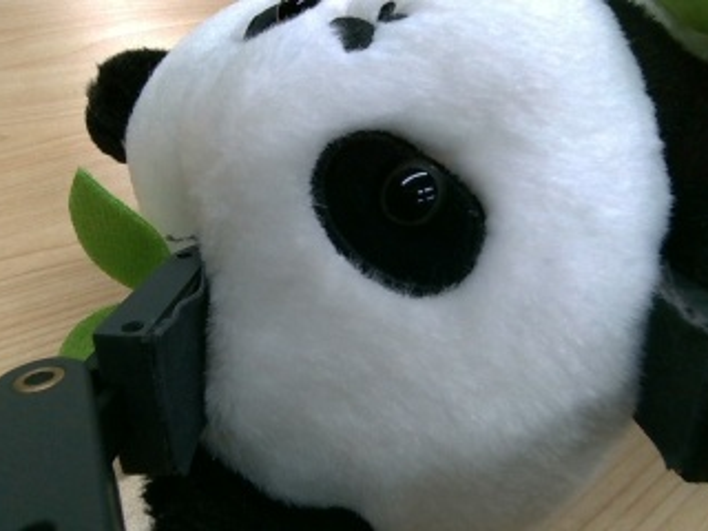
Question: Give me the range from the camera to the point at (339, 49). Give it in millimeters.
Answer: about 81 mm

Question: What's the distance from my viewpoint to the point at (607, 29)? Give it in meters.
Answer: about 0.081 m

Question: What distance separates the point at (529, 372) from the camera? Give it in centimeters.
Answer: about 7.5 cm

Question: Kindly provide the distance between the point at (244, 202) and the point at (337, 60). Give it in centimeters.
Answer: about 2.9 cm

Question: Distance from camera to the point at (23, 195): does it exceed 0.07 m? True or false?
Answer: true

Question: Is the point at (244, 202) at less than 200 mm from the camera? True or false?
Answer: true

